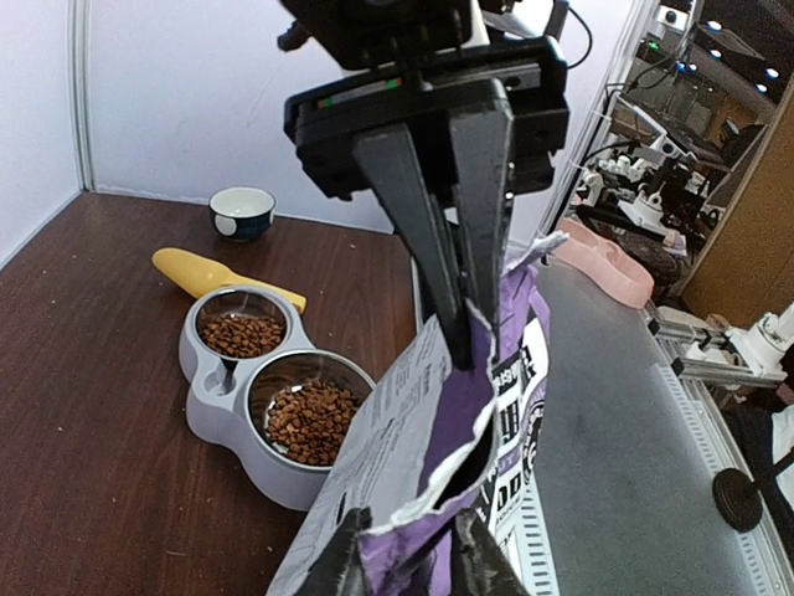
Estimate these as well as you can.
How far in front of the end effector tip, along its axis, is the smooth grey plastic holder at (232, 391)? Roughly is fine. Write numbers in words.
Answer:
Twenty-five centimetres.
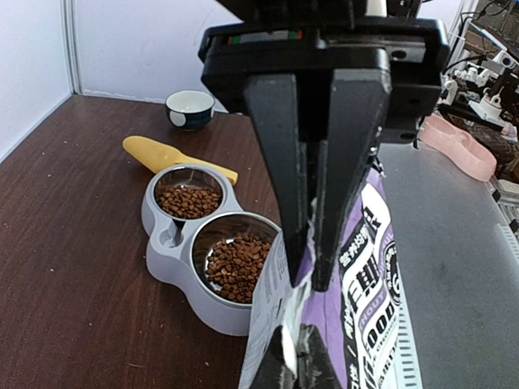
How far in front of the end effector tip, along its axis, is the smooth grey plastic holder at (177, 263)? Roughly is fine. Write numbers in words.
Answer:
Twenty-two centimetres.
